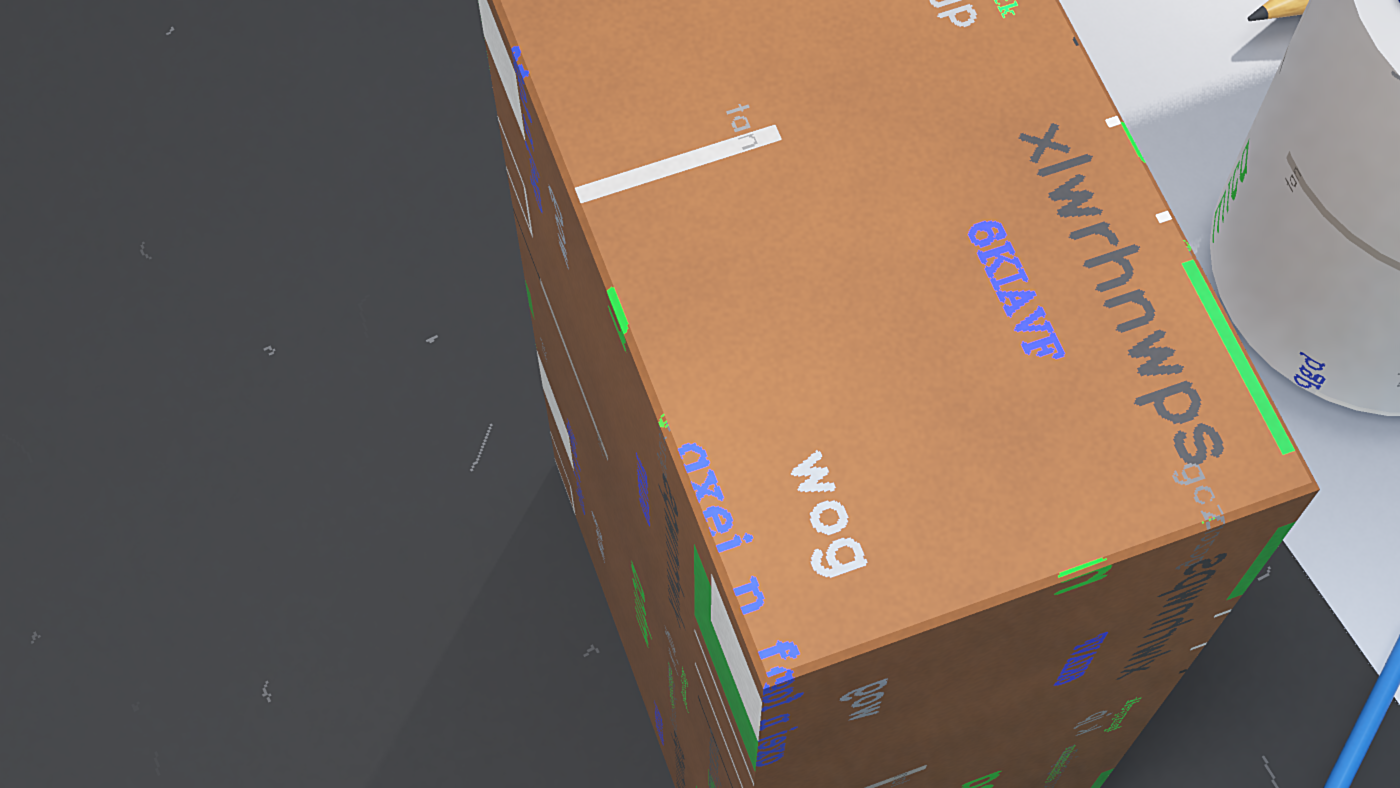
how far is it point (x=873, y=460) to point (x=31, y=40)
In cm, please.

That's roughly 28 cm.

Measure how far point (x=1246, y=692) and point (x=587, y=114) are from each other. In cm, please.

It's about 20 cm.

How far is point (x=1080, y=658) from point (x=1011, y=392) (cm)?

Roughly 4 cm.

